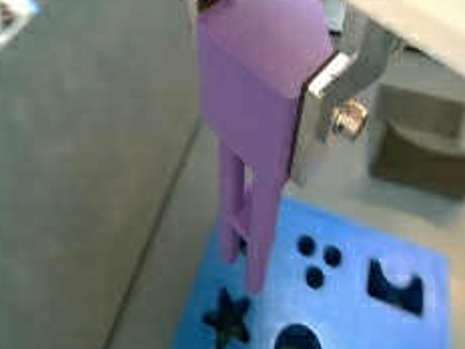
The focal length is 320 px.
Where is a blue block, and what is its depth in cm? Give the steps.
Pixel: (365, 311)
Edges: (183, 316), (447, 316)
Apparent size = 447 − 183 = 264 px
Actual size ≈ 23.7 cm
Depth = focal length × actual size ÷ apparent size = 320 × 23.7 ÷ 264 = 28.7 cm
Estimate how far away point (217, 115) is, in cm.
15.8
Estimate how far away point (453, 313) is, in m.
0.327
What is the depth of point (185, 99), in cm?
44.6
